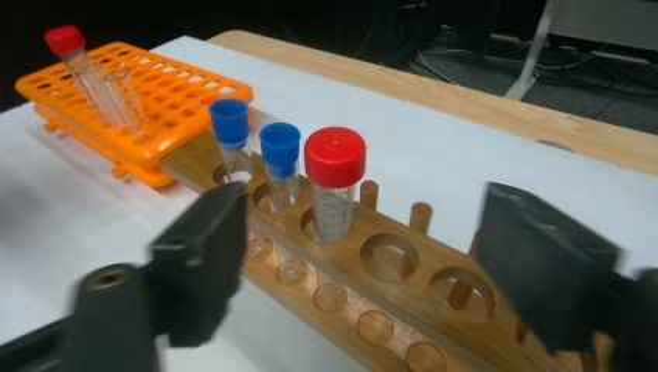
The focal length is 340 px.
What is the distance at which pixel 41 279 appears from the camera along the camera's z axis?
0.23 meters

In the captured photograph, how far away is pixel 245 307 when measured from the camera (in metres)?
0.21

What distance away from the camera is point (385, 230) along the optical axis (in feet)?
0.46

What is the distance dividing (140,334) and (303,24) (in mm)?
1673

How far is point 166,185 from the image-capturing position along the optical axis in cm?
29.1

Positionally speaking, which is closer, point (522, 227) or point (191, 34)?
point (522, 227)

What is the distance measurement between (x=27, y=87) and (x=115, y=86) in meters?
0.21

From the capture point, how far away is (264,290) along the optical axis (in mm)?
215

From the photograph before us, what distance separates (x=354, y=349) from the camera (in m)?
0.17

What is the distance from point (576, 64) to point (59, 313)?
204.3cm

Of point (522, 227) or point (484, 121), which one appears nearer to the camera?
point (522, 227)

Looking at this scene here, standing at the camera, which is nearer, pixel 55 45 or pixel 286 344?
pixel 286 344

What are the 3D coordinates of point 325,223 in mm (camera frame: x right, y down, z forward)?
(-1, 15, 132)

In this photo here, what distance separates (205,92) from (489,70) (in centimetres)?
171.1

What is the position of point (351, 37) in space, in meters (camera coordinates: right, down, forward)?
(0.103, -0.659, 1.500)

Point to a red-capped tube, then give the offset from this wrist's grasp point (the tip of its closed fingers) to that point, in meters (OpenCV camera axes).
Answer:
(334, 172), offset (-0.007, -0.011, -0.006)

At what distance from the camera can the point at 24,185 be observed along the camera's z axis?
30.8 cm

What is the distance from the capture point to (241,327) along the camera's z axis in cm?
20.2
